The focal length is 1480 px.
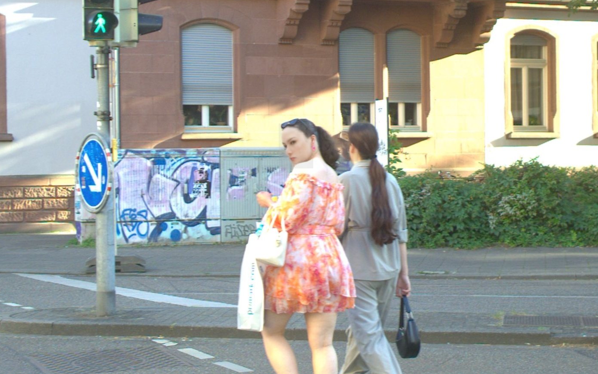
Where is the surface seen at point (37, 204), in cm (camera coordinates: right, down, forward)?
(-500, 34, 2826)

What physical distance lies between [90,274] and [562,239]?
7.75 metres

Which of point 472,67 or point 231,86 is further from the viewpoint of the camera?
point 472,67

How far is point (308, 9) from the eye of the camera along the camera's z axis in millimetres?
29697

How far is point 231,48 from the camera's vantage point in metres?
30.1

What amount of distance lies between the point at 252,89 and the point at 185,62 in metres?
1.55

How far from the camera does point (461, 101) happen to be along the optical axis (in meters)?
32.2

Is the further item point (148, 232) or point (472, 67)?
point (472, 67)

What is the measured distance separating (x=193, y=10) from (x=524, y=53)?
8.40 metres

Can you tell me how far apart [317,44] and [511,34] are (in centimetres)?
490

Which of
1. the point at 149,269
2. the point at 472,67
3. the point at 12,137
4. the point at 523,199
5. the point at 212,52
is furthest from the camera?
the point at 472,67

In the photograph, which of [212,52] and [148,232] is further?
[212,52]

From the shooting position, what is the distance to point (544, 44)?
33542mm

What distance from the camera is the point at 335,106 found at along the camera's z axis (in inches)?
1218

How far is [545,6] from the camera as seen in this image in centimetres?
3311

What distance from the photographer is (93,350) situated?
1127 centimetres

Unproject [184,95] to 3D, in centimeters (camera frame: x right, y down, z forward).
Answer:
(-228, -181, 2944)

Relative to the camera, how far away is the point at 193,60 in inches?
1171

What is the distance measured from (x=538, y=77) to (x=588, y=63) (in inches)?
49.0

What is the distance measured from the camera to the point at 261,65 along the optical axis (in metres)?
30.2

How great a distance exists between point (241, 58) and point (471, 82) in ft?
17.8

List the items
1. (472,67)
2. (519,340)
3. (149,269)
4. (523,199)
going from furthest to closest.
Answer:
(472,67) > (523,199) > (149,269) > (519,340)

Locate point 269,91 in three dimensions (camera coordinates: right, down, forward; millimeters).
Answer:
(-600, -1946, 30251)
